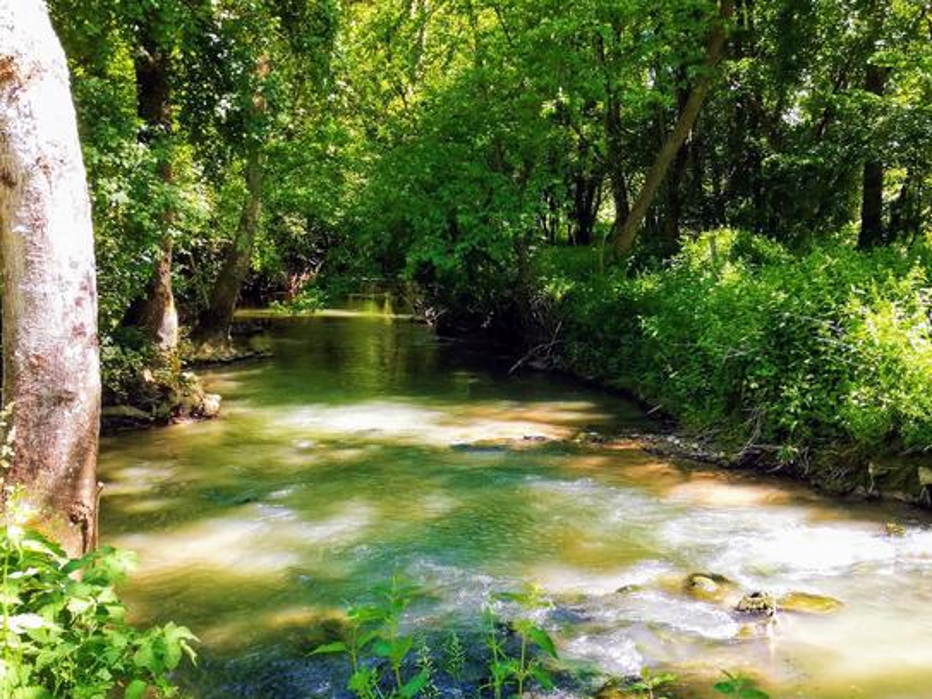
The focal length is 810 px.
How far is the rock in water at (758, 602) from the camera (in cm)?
664.3
